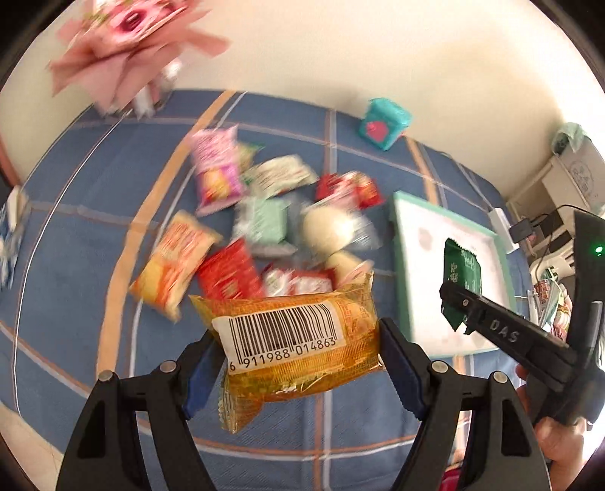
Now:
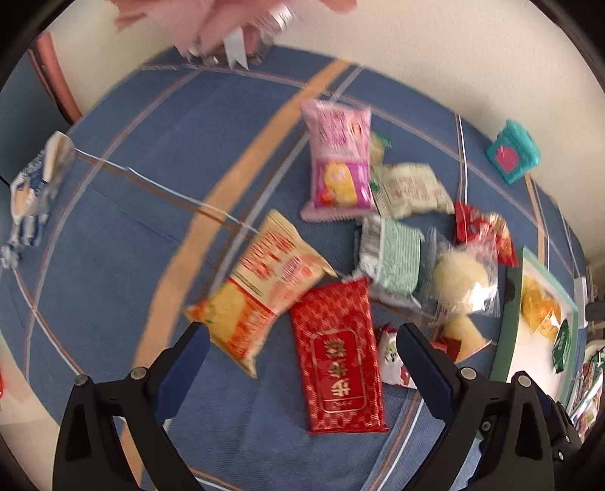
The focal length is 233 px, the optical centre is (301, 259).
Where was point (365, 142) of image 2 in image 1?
[229, 150]
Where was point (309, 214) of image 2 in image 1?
[202, 209]
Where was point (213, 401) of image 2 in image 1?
[157, 356]
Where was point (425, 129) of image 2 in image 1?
[295, 129]
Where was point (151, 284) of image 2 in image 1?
[105, 282]
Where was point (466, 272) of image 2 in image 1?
[323, 217]
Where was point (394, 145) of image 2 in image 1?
[266, 148]
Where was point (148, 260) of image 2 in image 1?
[100, 266]
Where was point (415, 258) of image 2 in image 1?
[278, 217]
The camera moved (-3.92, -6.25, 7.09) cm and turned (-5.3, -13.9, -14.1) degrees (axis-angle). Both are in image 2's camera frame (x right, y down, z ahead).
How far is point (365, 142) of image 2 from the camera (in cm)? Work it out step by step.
Match in image 1: (229, 150)
Lens distortion: too large to triangulate
Depth ≈ 16.5 cm
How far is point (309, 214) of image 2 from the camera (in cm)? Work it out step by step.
Match in image 1: (202, 209)
Lens distortion: too large to triangulate
Depth ≈ 18.9 cm
